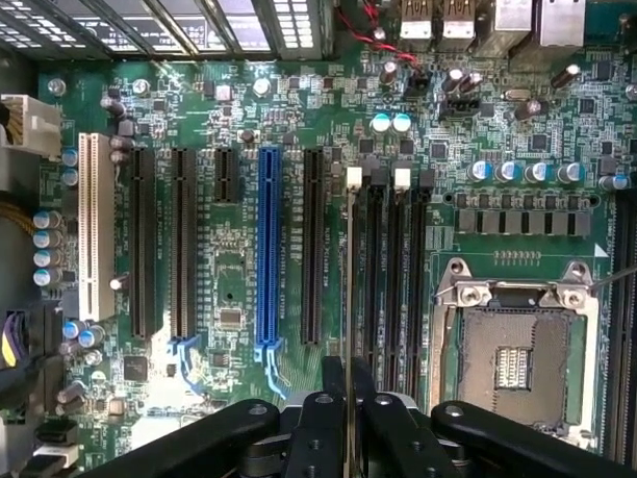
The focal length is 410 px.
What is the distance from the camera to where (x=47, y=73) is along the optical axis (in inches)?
7.71

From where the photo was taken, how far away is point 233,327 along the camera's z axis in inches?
7.79

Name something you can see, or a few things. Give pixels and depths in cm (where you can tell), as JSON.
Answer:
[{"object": "white latch", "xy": [354, 179], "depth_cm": 17.5}, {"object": "ram", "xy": [350, 302]}, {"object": "open processor socket", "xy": [513, 354], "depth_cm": 19.1}]

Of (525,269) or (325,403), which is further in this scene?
(525,269)

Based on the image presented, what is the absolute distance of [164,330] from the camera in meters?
0.199

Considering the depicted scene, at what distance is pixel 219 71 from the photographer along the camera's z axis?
0.636 feet

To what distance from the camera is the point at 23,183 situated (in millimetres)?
194

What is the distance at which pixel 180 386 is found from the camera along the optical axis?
0.656 ft

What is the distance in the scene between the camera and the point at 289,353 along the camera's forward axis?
19.7 centimetres

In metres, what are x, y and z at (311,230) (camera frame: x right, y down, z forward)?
(-0.003, -0.004, 0.189)

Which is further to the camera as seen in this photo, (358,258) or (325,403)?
(358,258)

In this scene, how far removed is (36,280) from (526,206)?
23.2 cm

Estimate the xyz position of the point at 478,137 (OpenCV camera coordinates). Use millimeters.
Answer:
(74, -47, 190)

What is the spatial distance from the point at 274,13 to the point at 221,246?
0.103m

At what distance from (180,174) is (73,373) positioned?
11.5cm

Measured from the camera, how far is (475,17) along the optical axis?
17.5 centimetres

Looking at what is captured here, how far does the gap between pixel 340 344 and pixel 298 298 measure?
3.0cm
